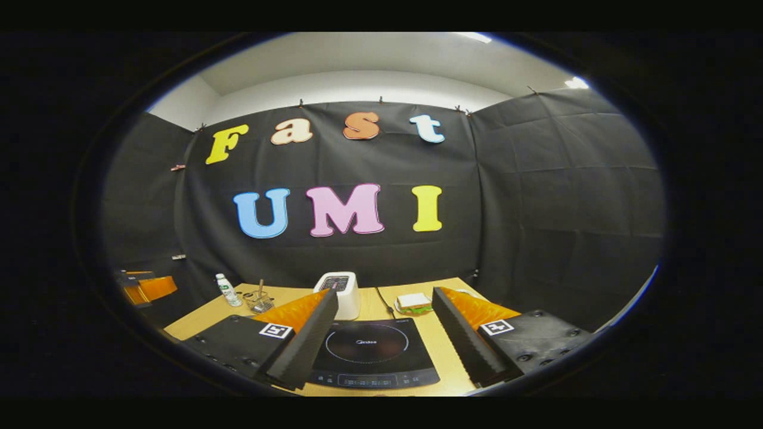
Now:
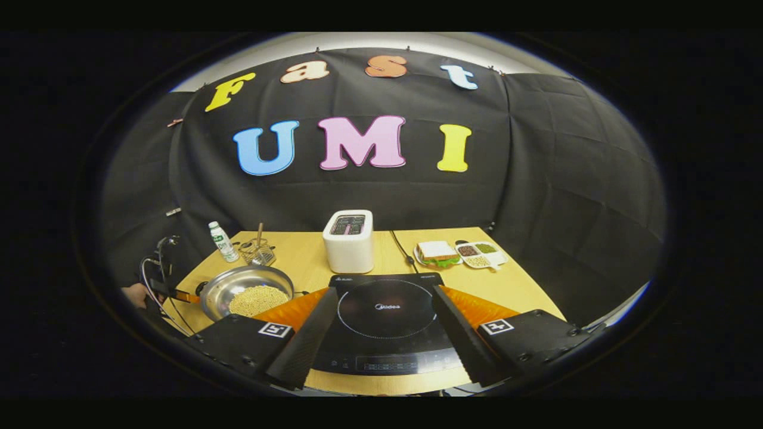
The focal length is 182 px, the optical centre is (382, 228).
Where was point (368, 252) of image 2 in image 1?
[352, 304]
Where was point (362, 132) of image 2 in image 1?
[344, 202]
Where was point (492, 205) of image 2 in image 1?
[472, 256]
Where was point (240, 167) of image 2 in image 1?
[240, 228]
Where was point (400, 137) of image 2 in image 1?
[377, 205]
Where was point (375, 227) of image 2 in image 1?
[360, 285]
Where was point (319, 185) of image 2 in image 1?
[310, 249]
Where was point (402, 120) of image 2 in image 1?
[377, 187]
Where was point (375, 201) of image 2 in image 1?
[359, 262]
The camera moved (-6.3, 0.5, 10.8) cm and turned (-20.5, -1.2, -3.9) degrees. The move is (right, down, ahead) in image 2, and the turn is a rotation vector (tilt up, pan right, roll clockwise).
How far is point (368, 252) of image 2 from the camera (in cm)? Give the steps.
Match in image 1: (352, 304)
Lens distortion: too large to triangulate
Estimated depth ≈ 46.9 cm
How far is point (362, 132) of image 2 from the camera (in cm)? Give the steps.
Match in image 1: (344, 202)
Lens distortion: too large to triangulate
Estimated depth ≈ 63.6 cm
